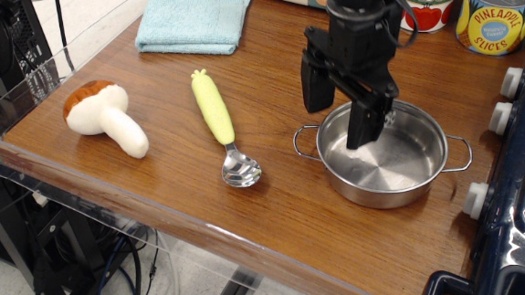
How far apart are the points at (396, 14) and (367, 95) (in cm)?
6.2
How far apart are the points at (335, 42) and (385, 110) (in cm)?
6.2
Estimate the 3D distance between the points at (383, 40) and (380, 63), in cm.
1.7
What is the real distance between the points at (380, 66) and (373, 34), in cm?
2.6
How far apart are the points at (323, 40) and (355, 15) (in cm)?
6.4
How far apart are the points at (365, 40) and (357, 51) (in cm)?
1.0
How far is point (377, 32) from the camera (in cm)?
39.4
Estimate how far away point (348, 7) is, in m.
0.378
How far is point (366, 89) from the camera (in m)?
0.413
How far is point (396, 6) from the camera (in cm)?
39.1
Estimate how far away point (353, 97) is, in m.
0.419
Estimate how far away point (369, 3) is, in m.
0.370
